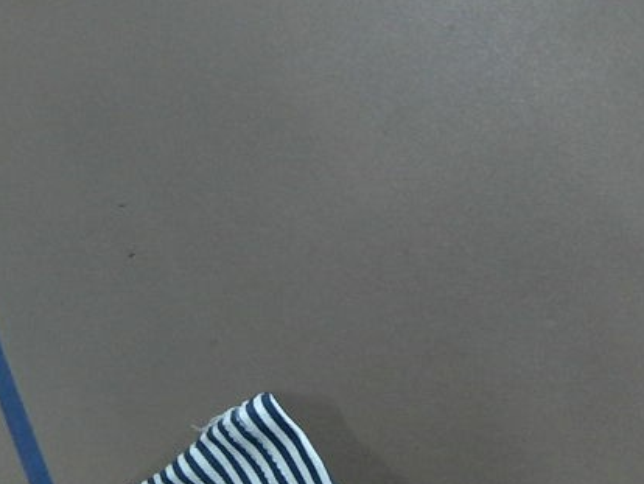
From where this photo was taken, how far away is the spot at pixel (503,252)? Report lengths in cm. It's roughly 25.2 cm from the lens.
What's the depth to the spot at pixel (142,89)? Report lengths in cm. About 30.3 cm from the camera.
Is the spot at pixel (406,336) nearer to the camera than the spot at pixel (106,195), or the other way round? The spot at pixel (406,336) is nearer.
